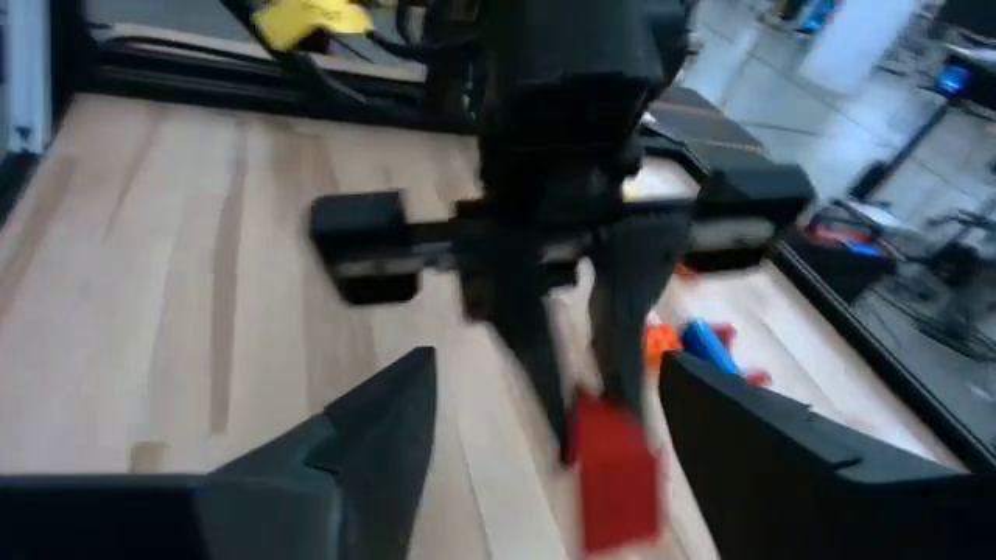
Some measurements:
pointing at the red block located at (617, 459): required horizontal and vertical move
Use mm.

right 22 millimetres; down 47 millimetres

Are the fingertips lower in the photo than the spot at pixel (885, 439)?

no

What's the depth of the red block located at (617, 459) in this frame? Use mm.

about 150 millimetres

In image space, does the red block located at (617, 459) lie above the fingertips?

no

